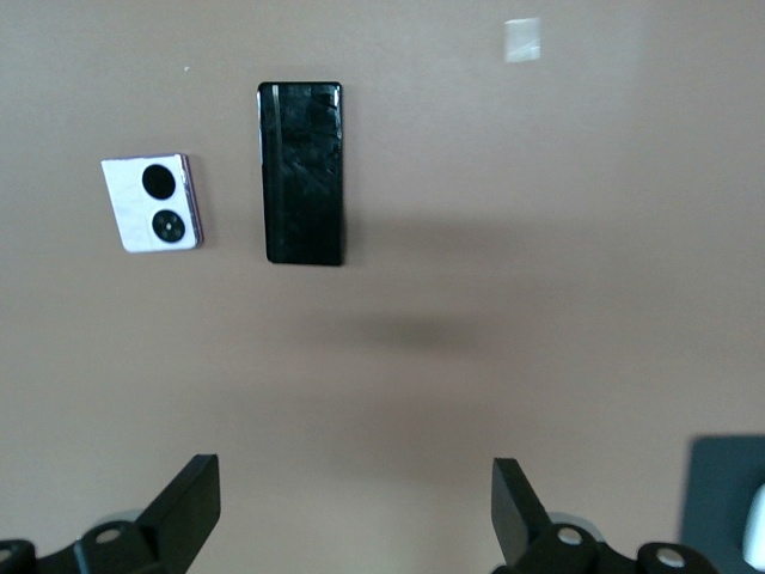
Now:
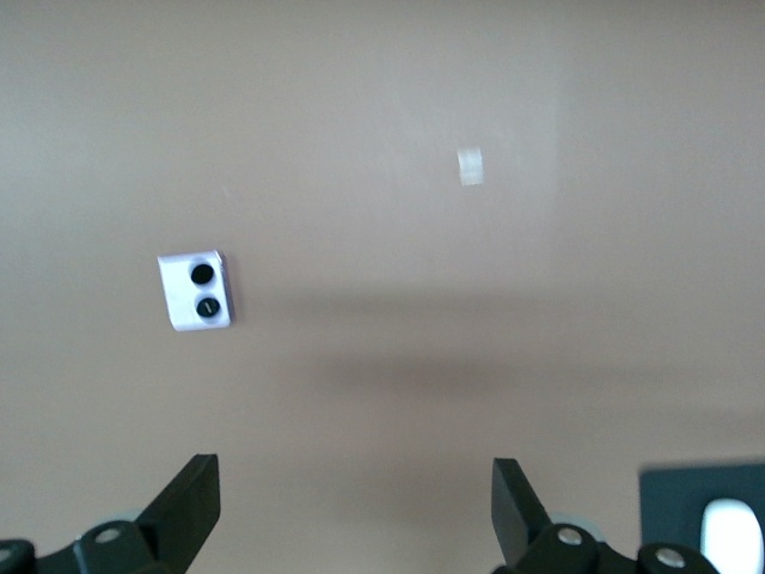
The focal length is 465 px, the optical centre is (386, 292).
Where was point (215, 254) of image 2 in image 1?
[176, 157]
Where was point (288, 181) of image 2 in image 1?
[271, 55]
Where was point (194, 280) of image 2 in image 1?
[149, 191]
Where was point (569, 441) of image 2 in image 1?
[610, 404]
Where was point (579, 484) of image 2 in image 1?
[615, 453]
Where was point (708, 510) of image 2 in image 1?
[761, 490]
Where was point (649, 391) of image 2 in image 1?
[718, 350]
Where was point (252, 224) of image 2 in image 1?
[224, 115]
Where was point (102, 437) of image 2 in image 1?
[50, 377]
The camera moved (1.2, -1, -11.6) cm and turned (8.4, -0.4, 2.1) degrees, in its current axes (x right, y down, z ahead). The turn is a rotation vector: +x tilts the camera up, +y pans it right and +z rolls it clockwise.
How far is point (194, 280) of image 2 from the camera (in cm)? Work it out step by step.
Match in image 1: (149, 191)
Lens distortion: small
Without the rotation = (149, 191) rotated by (-8.4, 0.4, -2.1) degrees = (155, 269)
Disparity in x = 155 - 194 = -39 px
Pixels from centre = 155 - 386 = -231 px
Depth = (focal length * move right - pixels from centre * move ahead) / disparity = (465 * 1.2 - (-231) * (-11.6)) / (-39) = (558 - 2679.6) / (-39) = -2121.6 / (-39) = 54.4 cm
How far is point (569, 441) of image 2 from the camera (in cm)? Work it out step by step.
Match in image 1: (610, 404)
Lens distortion: small
Without the rotation = (610, 404) rotated by (-8.4, 0.4, -2.1) degrees = (630, 471)
Disparity in x = 630 - 569 = 61 px
Pixels from centre = 630 - 386 = 244 px
Depth = (focal length * move right - pixels from centre * move ahead) / disparity = (465 * 1.2 - 244 * (-11.6)) / 61 = (558 - (-2830.4)) / 61 = 3388.4 / 61 = 55.5 cm
